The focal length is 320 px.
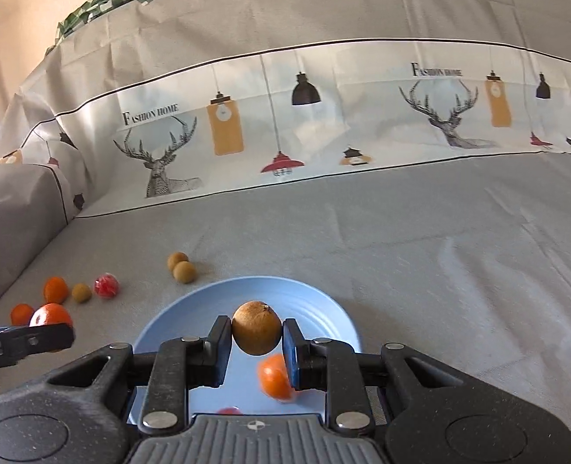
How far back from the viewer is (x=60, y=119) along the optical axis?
23.44 inches

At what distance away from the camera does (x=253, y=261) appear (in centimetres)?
39.9

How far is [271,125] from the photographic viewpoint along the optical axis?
632 millimetres

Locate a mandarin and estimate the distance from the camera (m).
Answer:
[276,377], 0.220 m

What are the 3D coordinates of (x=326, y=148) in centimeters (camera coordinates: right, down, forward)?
(8.2, -16.4, 62.8)

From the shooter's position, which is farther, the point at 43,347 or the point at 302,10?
the point at 302,10

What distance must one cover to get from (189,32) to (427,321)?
659 millimetres

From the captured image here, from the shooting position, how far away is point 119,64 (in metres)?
0.580

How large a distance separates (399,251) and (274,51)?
462 millimetres

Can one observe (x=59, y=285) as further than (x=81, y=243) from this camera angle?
No

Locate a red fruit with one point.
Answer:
(229, 411)

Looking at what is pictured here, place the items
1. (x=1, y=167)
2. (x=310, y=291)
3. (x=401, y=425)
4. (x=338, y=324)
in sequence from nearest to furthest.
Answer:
(x=401, y=425) < (x=338, y=324) < (x=310, y=291) < (x=1, y=167)

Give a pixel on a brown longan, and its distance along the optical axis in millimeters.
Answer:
[257,327], 129 millimeters

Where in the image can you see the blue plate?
(317, 301)

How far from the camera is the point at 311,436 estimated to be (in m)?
0.050

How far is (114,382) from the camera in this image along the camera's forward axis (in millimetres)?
64

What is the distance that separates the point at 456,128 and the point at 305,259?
1.613 ft

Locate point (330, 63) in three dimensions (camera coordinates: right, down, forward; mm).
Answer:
(94, -337, 592)

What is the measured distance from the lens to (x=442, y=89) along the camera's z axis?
0.598m

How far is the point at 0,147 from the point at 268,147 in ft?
2.267

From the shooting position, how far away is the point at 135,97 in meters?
0.609
